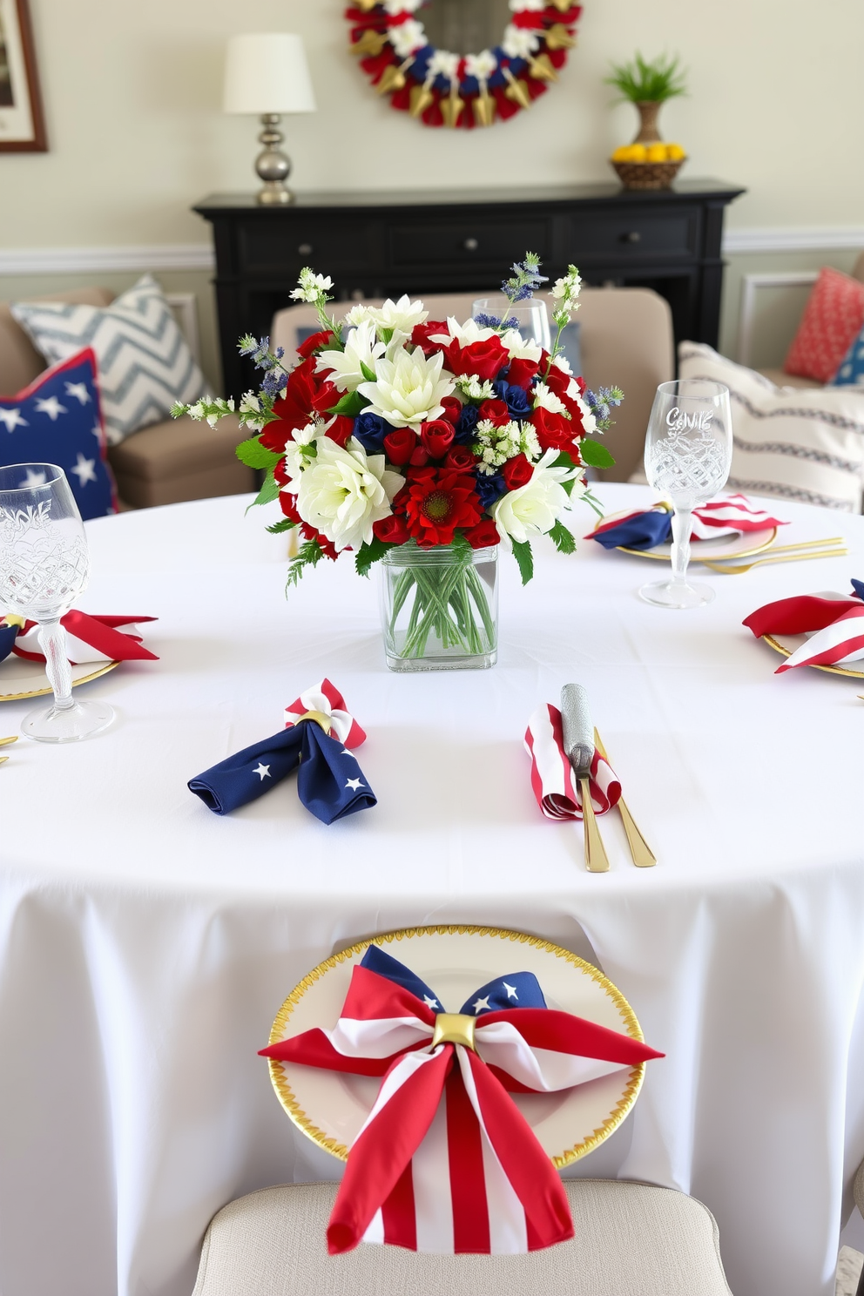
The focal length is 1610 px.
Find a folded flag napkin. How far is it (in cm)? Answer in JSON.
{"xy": [452, 1108], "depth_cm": 127.6}
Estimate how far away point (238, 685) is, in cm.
168.0
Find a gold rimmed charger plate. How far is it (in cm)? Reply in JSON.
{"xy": [454, 984], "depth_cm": 135.0}
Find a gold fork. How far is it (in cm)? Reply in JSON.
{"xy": [630, 825], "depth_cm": 141.0}
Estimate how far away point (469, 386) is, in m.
1.496
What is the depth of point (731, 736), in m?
1.550
